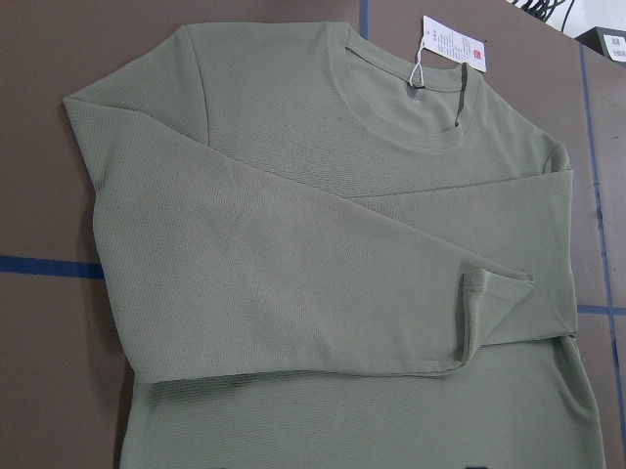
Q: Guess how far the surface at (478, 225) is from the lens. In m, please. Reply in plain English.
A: About 0.492 m.
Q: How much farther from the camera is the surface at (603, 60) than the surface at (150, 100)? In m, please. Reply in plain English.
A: The surface at (603, 60) is 0.378 m farther back.
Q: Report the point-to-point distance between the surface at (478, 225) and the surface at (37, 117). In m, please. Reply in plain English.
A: approx 0.414 m
